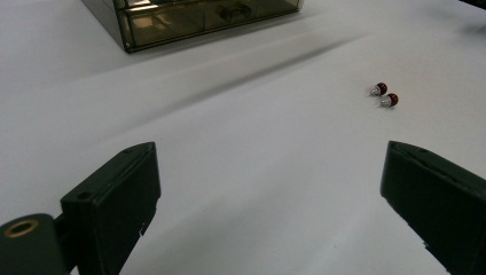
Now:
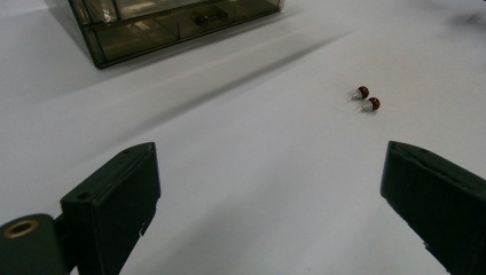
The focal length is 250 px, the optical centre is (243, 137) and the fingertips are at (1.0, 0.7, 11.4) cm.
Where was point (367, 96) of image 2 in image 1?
[385, 93]
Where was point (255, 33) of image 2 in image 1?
[275, 30]
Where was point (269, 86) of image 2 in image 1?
[290, 79]
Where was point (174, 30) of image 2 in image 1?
[200, 22]
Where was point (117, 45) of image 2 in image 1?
[146, 32]
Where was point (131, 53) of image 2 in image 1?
[158, 40]
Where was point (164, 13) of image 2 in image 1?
[191, 4]
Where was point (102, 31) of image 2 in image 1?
[134, 16]
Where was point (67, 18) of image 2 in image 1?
[101, 3]
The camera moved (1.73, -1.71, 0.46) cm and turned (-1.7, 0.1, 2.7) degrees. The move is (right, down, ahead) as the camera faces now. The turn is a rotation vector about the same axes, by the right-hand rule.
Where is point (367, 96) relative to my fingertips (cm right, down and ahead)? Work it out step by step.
Same point in image 1: (385, 93)
Lens distortion: small
Without the rotation = (385, 93) rotated by (1.7, -0.1, -2.7) degrees = (383, 79)
Parallax in y = 79 − 96 = -17 px
Pixels from centre = 79 − 137 = -58 px
Depth = (focal length × move down − pixels from centre × move ahead) ÷ parallax = (250 × (-1.71) − (-58) × 0.46) ÷ (-17) = (-427.5 − (-26.68)) ÷ (-17) = -400.82 ÷ (-17) = 23.6 cm
Right of the camera = (x − centre x) × depth ÷ focal length = (367 − 243) × 23.6 ÷ 250 = 11.7 cm
Down from the camera = (y − centre y) × depth ÷ focal length = (96 − 137) × 23.6 ÷ 250 = -3.9 cm
From the fingertips = (right, down, depth) − fingertips = (11.7, -3.9, 23.6) − (1.0, 0.7, 11.4) = (10.7, -4.6, 12.2) cm
If I closed now, would that point be between the fingertips? no
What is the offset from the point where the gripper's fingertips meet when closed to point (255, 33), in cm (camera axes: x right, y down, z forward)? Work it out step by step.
Same point in image 1: (275, 30)
Lens distortion: small
Without the rotation = (275, 30) rotated by (1.7, -0.1, -2.7) degrees = (270, 20)
Parallax in x = 270 − 255 = 15 px
Pixels from centre = 270 − 243 = 27 px
Depth = (focal length × move right − pixels from centre × move ahead) ÷ parallax = (250 × 1.73 − 27 × 0.46) ÷ 15 = (432.5 − 12.42) ÷ 15 = 420.08 ÷ 15 = 28.0 cm
Right of the camera = (x − centre x) × depth ÷ focal length = (255 − 243) × 28.0 ÷ 250 = 1.3 cm
Down from the camera = (y − centre y) × depth ÷ focal length = (33 − 137) × 28.0 ÷ 250 = -11.6 cm
From the fingertips = (right, down, depth) − fingertips = (1.3, -11.6, 28.0) − (1.0, 0.7, 11.4) = (0.3, -12.3, 16.6) cm
If I closed now, would that point be between the fingertips? no
